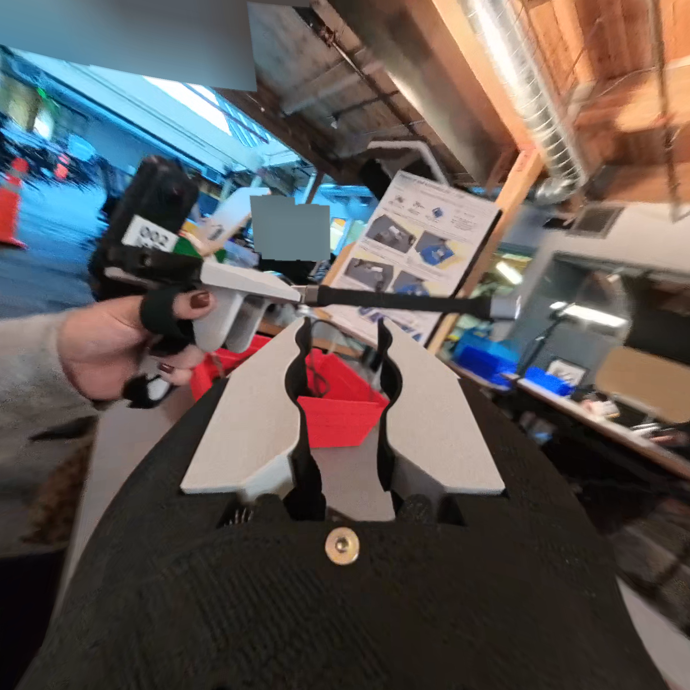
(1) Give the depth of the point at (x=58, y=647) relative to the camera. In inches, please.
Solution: Approximately 1.7 inches
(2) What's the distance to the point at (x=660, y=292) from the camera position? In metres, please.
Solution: Approximately 3.078 metres
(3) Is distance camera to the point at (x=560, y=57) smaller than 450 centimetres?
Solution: Yes
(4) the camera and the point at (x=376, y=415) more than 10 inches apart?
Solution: Yes
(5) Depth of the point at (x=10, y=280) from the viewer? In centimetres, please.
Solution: Approximately 200.3 centimetres
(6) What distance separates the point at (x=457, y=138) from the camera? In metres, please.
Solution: Approximately 2.689 metres
